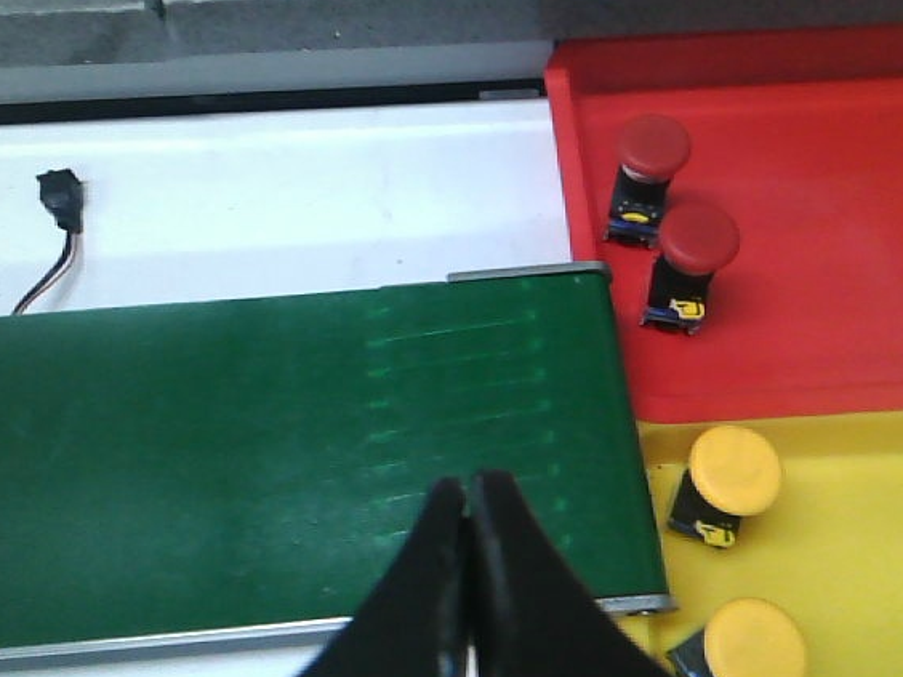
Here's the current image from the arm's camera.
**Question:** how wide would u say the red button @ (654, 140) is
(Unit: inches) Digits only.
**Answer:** 1.4

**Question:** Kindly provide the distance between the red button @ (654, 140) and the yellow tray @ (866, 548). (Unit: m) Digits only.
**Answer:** 0.223

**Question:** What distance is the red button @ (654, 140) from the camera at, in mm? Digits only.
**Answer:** 400

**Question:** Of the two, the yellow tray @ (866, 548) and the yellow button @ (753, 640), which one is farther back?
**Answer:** yellow tray

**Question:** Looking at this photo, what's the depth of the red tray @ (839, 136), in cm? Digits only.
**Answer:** 49.4

